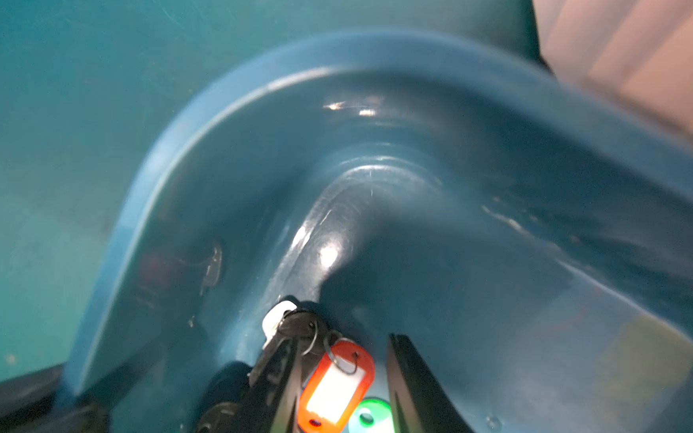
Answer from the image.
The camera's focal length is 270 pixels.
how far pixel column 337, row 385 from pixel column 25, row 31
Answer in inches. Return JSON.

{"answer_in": 9.7}

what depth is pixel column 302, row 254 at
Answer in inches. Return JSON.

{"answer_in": 4.7}

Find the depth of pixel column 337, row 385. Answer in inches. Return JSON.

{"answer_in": 4.2}

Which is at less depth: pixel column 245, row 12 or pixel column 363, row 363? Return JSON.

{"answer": "pixel column 363, row 363"}

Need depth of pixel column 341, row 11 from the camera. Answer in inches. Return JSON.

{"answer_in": 5.5}

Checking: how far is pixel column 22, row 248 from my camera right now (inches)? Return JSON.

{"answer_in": 5.4}

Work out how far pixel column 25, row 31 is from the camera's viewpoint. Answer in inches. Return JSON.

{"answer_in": 5.7}

